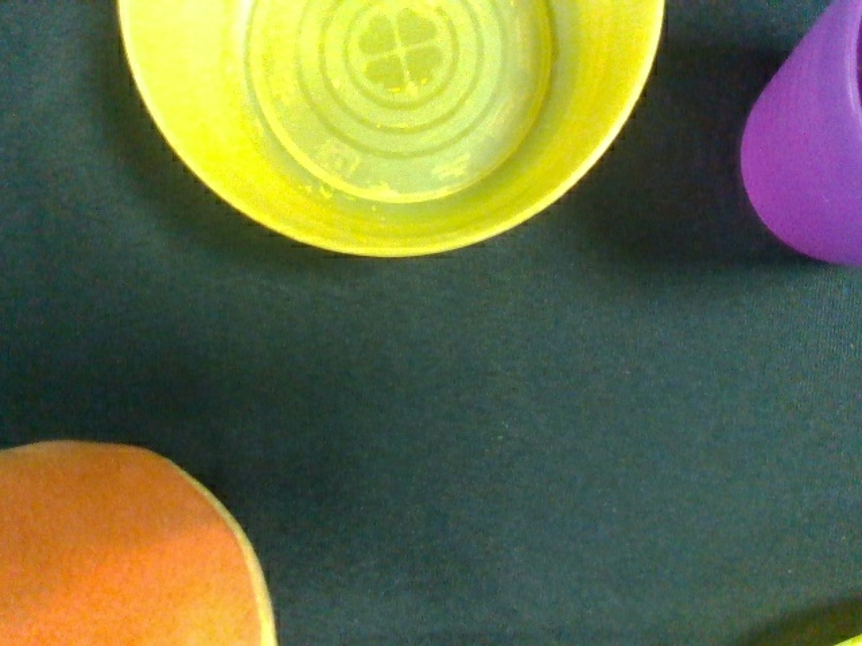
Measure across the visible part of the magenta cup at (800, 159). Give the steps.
True size ≈ 5.5 cm
Endpoints: (800, 41), (800, 253)
Size in pixels = 253 - 41 = 212 px
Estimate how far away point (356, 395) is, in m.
0.227
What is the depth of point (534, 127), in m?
0.222
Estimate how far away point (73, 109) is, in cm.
22.9
